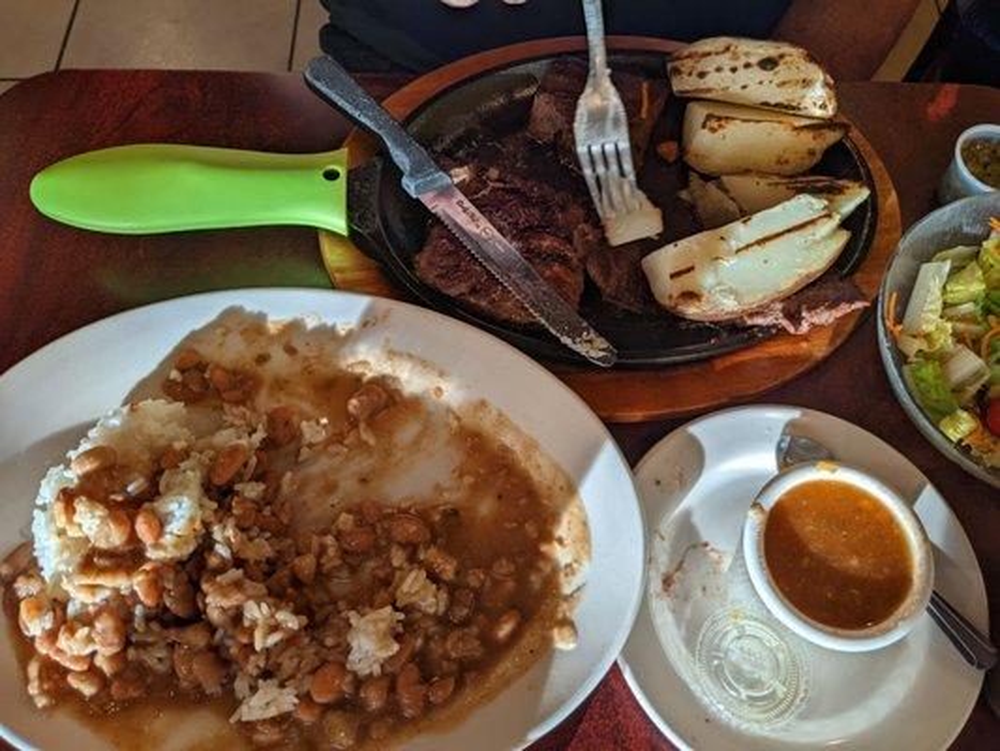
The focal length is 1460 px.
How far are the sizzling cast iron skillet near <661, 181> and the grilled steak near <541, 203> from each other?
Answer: Roughly 75 millimetres.
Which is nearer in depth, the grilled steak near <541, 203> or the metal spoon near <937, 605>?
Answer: The metal spoon.
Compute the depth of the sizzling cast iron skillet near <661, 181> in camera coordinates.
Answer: Roughly 765 millimetres.
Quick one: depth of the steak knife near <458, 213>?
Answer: Roughly 713 millimetres.
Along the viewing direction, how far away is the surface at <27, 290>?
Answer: Roughly 721 millimetres.
